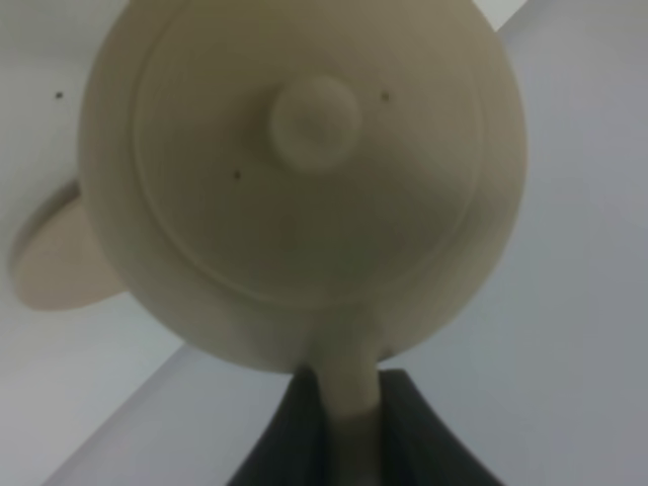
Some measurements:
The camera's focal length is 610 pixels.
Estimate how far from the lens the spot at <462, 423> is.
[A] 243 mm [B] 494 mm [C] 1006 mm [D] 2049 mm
B

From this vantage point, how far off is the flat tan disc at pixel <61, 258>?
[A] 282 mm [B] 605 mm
A

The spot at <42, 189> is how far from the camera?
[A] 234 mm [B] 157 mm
A

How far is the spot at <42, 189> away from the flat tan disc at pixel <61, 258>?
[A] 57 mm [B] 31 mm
A

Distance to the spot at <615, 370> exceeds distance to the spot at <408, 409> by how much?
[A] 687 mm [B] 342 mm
B

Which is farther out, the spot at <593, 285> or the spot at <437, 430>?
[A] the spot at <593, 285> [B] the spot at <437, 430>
A

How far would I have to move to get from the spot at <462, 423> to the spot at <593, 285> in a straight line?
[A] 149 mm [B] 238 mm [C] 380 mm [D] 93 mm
A

